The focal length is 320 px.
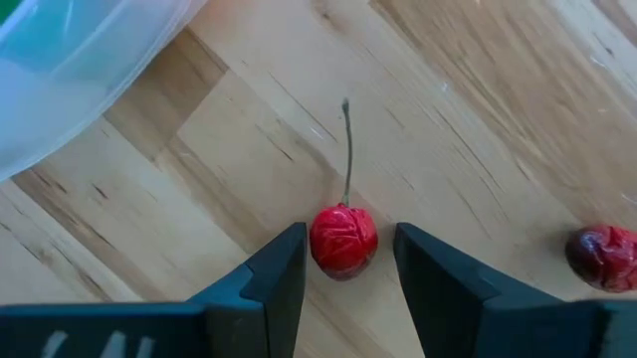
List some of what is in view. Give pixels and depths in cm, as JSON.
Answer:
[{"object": "cherry", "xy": [342, 240], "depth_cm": 9.5}]

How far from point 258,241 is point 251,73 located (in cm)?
5.8

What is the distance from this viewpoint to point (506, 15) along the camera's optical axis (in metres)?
0.10

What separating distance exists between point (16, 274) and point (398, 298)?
152mm

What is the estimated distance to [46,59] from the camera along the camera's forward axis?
0.08m

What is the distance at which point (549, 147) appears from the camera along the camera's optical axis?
103 mm

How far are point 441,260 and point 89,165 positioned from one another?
0.12m

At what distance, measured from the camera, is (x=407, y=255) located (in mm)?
93

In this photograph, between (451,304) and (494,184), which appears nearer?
(451,304)

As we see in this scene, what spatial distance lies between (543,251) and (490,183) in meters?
0.03

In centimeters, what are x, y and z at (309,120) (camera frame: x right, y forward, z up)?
(-0.4, 10.9, 2.0)

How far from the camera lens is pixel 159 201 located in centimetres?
11.9

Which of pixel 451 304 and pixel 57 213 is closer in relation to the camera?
pixel 451 304

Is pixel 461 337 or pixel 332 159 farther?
pixel 332 159

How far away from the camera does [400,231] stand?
10.1cm

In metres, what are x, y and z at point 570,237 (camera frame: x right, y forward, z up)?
(0.083, 0.107, -0.019)

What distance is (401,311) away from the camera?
0.12 m

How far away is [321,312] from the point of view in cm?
12.0
